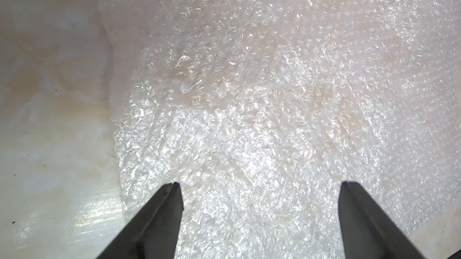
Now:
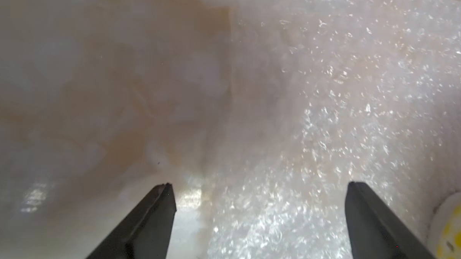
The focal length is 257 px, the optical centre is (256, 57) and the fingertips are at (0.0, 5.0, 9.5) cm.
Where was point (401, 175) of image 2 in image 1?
[272, 79]
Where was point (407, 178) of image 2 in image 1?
[277, 81]
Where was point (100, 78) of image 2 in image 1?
out of view
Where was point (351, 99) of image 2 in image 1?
[211, 30]
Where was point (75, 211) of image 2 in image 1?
out of view
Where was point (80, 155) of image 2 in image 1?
out of view
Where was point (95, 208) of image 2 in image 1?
[11, 128]
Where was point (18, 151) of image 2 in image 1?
out of view
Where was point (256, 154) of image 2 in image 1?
[138, 76]
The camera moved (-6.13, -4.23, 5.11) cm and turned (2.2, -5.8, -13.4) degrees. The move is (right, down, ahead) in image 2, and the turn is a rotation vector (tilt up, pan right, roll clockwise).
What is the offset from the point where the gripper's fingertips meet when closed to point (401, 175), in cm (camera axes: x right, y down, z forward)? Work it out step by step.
In image 1: (272, 79)
Lens distortion: small
With the camera's turn undone = (272, 79) rotated by (-2.2, 5.8, 13.4) degrees = (291, 95)
Parallax in x = 291 - 401 = -110 px
Pixels from centre = 291 - 256 = 35 px
Depth = (focal length * move right - pixels from centre * move ahead) / parallax = (257 * (-6.13) - 35 * 5.11) / (-110) = (-1575.41 - 178.85) / (-110) = -1754.26 / (-110) = 15.9 cm
Right of the camera ~ 9.0 cm
Down from the camera ~ 6.9 cm
Offset = (right, down, depth) - fingertips = (9.0, 6.9, 15.9) - (0.0, 5.0, 9.5) = (9.0, 1.9, 6.4) cm
If I closed now, would that point be between the fingertips? no
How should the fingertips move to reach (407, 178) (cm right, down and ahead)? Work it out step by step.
In image 1: (277, 81)
Lens distortion: small
With the camera's turn undone = (277, 81) rotated by (-2.2, 5.8, 13.4) degrees = (296, 99)
Parallax in x = 296 - 407 = -111 px
Pixels from centre = 296 - 256 = 40 px
Depth = (focal length * move right - pixels from centre * move ahead) / parallax = (257 * (-6.13) - 40 * 5.11) / (-111) = (-1575.41 - 204.4) / (-111) = -1779.81 / (-111) = 16.0 cm
Right of the camera ~ 9.4 cm
Down from the camera ~ 7.1 cm
Offset = (right, down, depth) - fingertips = (9.4, 7.1, 16.0) - (0.0, 5.0, 9.5) = (9.4, 2.1, 6.5) cm
If I closed now, would that point be between the fingertips? no
